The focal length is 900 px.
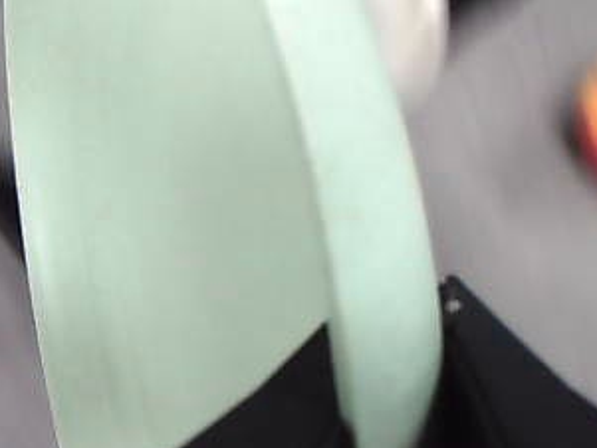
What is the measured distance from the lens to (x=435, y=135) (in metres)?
0.554

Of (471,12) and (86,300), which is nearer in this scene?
(86,300)

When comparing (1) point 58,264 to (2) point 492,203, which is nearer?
(1) point 58,264

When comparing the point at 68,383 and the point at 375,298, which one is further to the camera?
the point at 68,383

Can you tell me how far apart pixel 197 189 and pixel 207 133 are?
16mm

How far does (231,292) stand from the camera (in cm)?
19.6

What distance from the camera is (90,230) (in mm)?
255

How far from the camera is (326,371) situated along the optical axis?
0.337 ft

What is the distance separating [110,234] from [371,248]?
164 mm

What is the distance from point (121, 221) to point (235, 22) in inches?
3.58

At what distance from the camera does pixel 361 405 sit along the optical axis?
9.7 centimetres

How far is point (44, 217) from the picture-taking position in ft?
0.853

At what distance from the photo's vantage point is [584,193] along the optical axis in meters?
0.520

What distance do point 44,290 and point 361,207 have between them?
7.32 inches

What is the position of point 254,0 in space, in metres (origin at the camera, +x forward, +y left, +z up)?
(0.094, 0.005, 0.024)

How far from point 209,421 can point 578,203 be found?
1.188ft

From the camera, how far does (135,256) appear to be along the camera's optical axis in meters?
0.240

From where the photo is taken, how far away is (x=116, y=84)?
8.79 inches

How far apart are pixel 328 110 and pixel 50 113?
17.2 cm

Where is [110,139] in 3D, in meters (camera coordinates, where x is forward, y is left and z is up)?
(0.235, 0.047, 0.022)

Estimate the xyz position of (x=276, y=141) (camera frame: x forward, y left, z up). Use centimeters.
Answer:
(16.1, 0.4, 1.5)

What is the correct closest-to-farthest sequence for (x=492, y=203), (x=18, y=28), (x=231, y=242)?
(x=231, y=242), (x=18, y=28), (x=492, y=203)

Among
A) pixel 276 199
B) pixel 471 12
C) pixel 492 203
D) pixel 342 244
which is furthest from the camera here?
pixel 471 12
